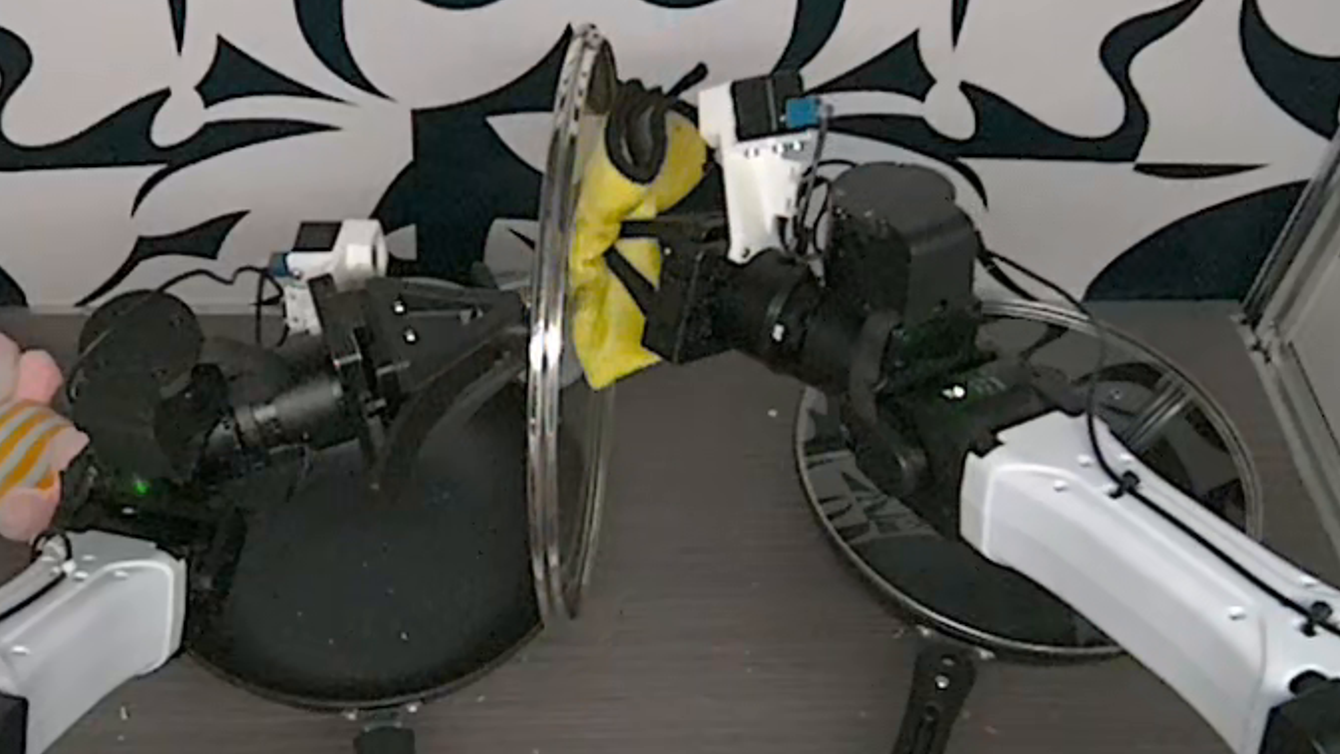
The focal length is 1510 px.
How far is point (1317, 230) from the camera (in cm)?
118.6
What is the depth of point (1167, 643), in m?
0.573
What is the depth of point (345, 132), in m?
1.148
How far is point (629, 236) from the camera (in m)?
0.821
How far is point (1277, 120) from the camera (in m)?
1.148
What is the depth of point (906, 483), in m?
0.675
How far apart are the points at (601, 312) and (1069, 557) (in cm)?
31.4
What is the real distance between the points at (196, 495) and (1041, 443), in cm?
38.5
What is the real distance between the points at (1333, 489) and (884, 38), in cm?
50.8
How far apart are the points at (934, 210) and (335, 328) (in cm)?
28.5
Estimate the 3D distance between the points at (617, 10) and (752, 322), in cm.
39.7
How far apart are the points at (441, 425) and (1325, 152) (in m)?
0.796
